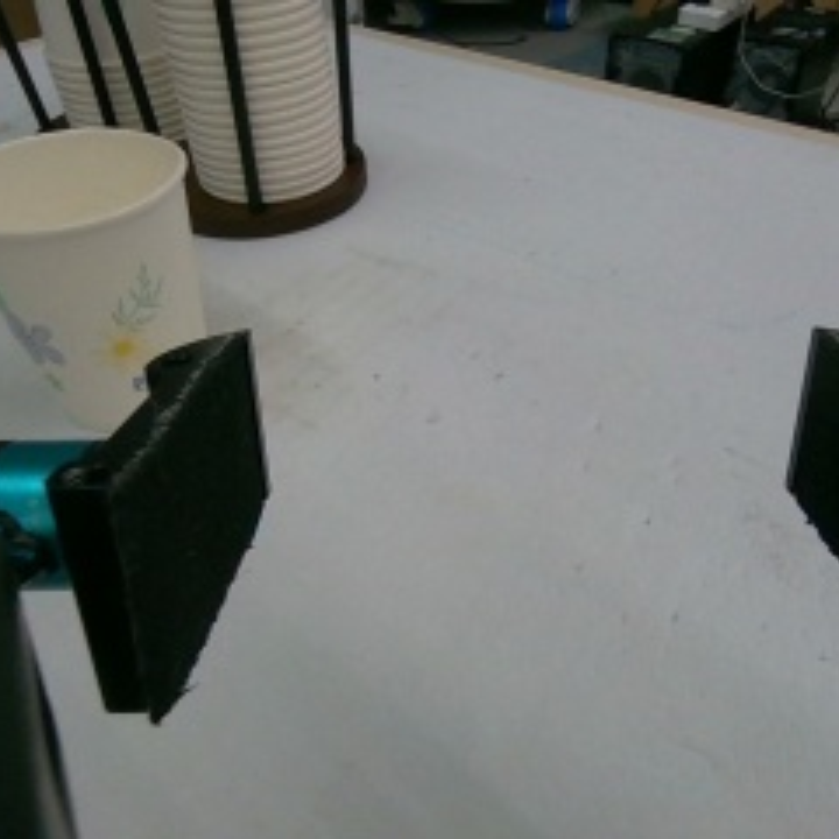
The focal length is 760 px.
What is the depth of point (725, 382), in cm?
27.4
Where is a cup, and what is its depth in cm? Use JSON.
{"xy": [68, 263], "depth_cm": 20.6}
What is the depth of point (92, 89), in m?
0.37
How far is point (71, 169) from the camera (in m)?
0.25
